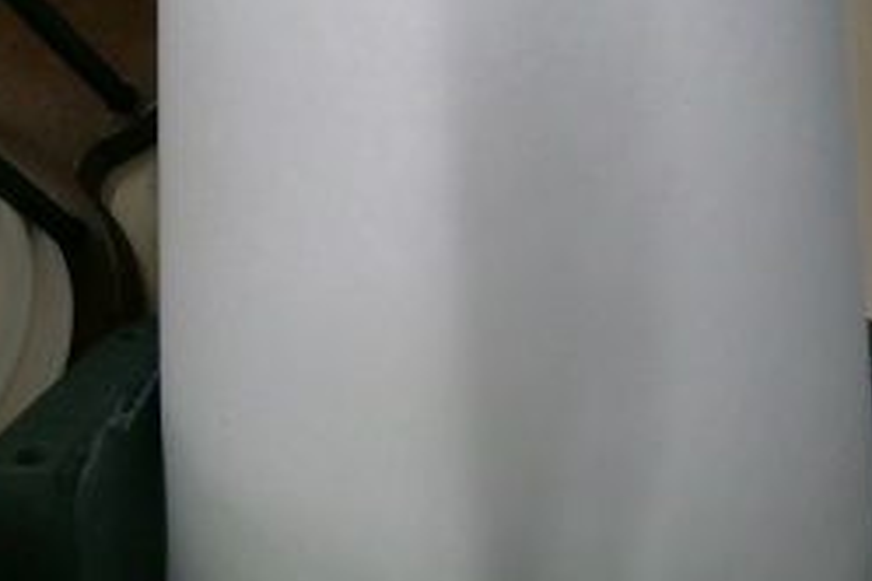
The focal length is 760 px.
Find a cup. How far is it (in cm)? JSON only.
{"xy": [506, 320], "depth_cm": 5.2}
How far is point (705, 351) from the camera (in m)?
0.053
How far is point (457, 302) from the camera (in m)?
0.052
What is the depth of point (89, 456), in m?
0.063
